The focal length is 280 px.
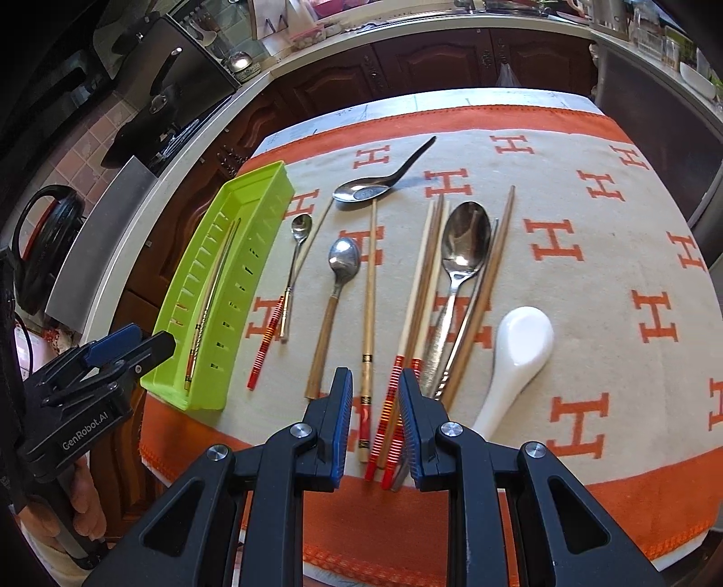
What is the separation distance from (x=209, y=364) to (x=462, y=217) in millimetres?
249

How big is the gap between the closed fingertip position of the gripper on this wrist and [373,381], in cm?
6.8

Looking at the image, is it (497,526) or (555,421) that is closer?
(497,526)

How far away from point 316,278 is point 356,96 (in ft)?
2.776

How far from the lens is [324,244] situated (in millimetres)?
270

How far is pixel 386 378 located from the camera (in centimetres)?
19.4

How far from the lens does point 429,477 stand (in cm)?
6.6

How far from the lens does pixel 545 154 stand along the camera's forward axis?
0.235 metres

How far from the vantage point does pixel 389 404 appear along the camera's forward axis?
0.181 m

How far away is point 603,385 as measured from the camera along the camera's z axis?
0.137 meters

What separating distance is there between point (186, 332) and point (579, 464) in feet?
1.343

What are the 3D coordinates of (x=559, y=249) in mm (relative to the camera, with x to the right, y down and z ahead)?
(154, -51, 189)

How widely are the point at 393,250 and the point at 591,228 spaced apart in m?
0.188

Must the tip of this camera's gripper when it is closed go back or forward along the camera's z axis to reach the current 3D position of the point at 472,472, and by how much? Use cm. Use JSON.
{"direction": "back", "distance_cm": 7.0}

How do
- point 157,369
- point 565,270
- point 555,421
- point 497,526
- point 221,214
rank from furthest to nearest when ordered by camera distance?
point 221,214 > point 157,369 > point 565,270 > point 555,421 > point 497,526

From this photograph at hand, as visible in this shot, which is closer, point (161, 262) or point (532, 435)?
point (532, 435)

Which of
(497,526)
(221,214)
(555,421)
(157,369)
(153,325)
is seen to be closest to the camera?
(497,526)

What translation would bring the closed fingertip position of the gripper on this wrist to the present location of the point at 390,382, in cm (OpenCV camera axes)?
(1.0, 1.5, 6.2)

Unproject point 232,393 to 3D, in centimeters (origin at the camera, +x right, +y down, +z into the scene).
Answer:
(-13.5, 7.9, 23.1)

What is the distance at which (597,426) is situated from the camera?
0.420ft

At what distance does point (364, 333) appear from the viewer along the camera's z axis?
21.0 cm

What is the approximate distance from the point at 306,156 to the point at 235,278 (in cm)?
24.6

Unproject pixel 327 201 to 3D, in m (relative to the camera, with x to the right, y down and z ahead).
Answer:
(-0.053, -0.124, 0.296)

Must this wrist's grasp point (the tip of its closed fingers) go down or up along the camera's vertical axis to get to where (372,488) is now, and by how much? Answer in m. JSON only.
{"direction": "down", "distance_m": 0.086}

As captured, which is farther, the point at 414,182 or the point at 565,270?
the point at 414,182

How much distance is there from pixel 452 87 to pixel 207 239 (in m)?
0.865

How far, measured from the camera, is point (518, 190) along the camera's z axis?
0.741 ft
